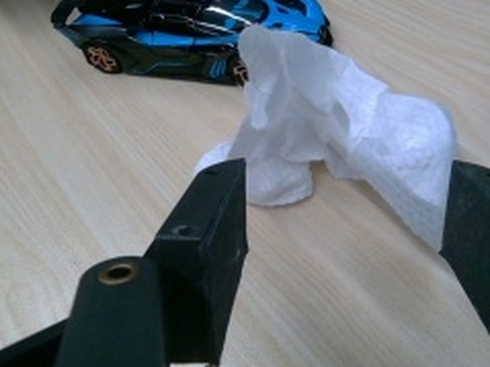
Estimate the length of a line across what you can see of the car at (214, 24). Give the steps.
Physical span: about 15.3 cm
Opposite edges: (54, 9), (330, 35)
Span in pixels = sqrt((330 - 54)^2 + (35 - 9)^2) = 277 px
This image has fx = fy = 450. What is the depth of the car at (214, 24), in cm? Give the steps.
Depth = focal length * physical span / span in pixels = 450 * 15.3 / 277 = 24.9 cm
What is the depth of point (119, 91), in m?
0.245
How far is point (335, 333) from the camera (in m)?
0.152
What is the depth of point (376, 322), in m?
0.153
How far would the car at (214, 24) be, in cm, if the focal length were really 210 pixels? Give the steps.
Depth = focal length * physical span / span in pixels = 210 * 15.3 / 277 = 11.6 cm
